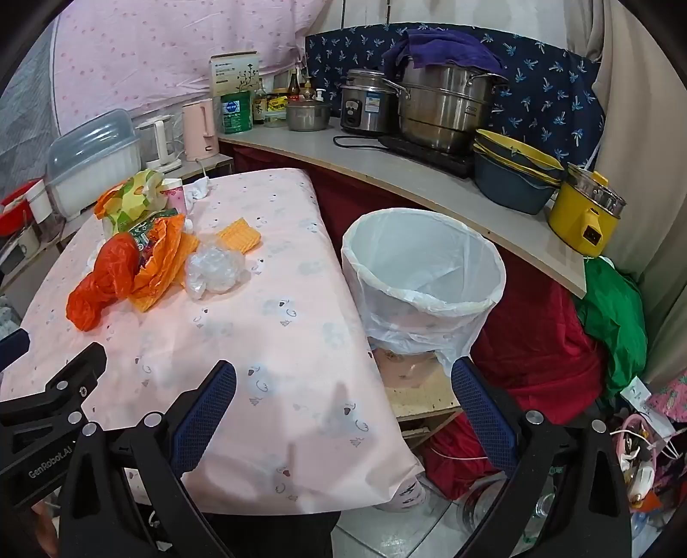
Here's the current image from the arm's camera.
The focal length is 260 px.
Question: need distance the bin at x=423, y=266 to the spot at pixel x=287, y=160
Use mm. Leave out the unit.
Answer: 522

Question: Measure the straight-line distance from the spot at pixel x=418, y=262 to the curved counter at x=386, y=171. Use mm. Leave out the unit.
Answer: 227

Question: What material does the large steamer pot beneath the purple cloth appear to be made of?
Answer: The pot appears to be made of shiny metal, possibly stainless steel.

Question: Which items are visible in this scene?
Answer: Visible items include plastic bags, a table with a patterned cover, a lined waste bin, metal pots, stacked basins, a yellow pot, a pink kettle, bottles, curtains and a black gripper.

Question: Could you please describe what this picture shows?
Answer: The picture shows a kitchen area in which a robotic gripper is positioned before a table with a pink patterned cover holding several plastic bags, beside a lined waste bin and a counter of pots and basins.

